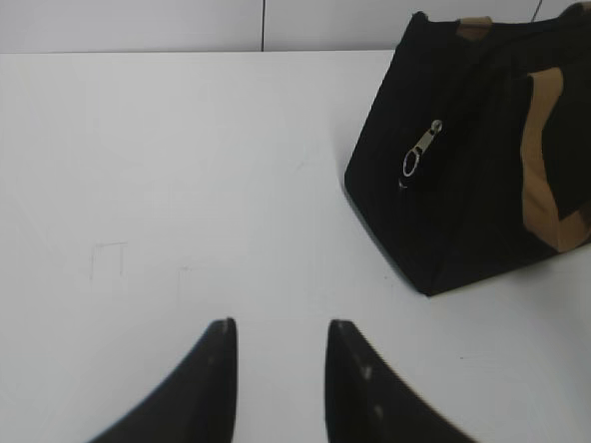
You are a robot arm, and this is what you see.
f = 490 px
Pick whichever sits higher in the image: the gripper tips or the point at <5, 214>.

the point at <5, 214>

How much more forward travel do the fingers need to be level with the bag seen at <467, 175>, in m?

0.231

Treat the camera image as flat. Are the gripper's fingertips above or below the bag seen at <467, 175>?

below

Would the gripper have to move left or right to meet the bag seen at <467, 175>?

right

